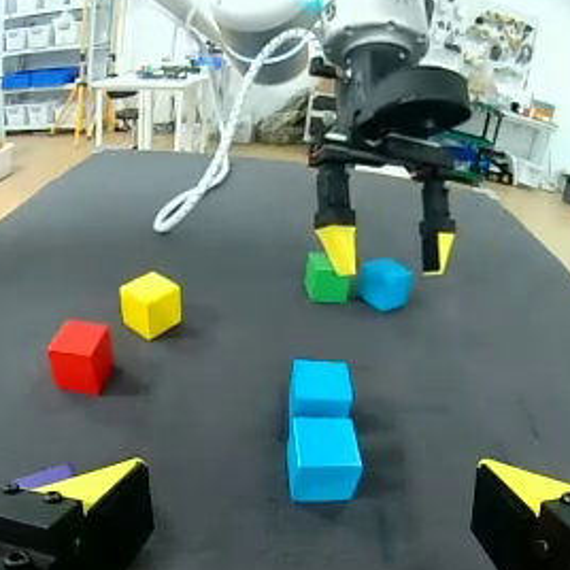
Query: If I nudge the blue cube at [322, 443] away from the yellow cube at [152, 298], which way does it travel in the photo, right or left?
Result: right
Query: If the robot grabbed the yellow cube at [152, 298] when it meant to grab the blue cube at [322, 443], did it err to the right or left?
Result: left
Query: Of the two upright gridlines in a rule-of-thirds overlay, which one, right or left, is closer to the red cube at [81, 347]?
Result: left
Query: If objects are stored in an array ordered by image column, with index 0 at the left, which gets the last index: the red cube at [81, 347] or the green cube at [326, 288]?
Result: the green cube
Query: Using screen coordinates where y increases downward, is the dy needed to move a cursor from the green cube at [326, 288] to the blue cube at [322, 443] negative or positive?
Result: positive
